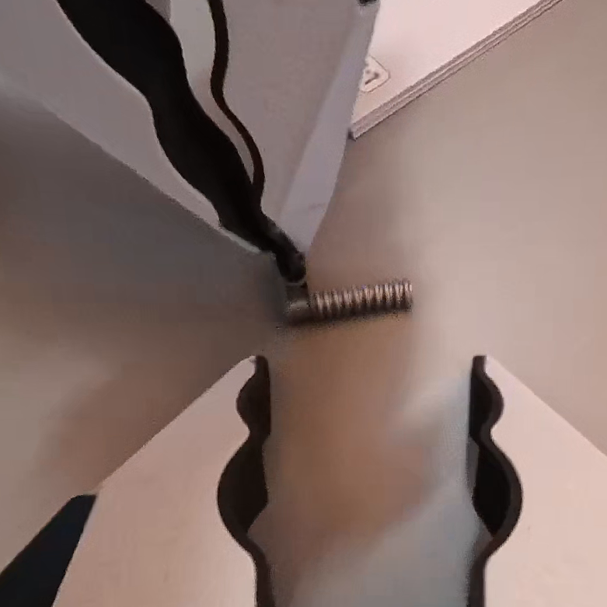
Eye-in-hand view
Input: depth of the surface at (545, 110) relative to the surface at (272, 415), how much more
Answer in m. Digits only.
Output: 0.028
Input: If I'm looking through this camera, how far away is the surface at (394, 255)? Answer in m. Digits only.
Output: 0.169
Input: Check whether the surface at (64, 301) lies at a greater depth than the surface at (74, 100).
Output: Yes
